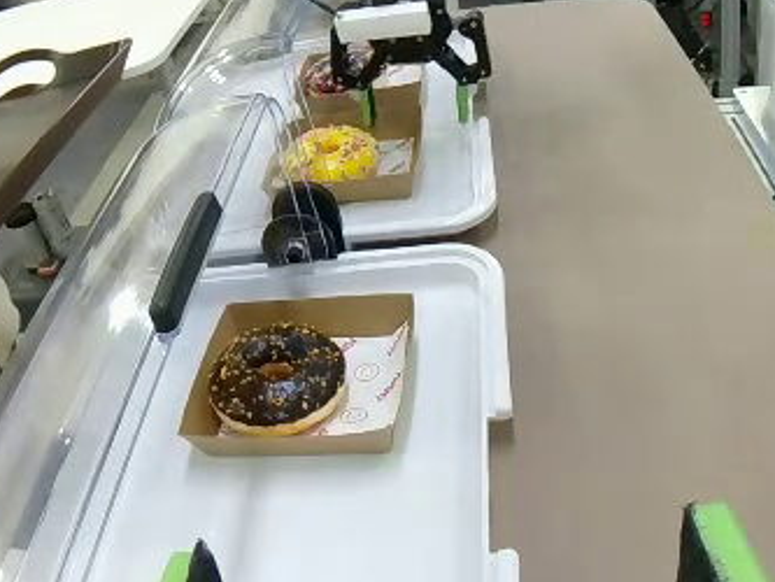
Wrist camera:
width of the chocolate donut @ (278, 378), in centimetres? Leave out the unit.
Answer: 9.2
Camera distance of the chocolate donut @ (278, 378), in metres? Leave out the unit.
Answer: 0.553
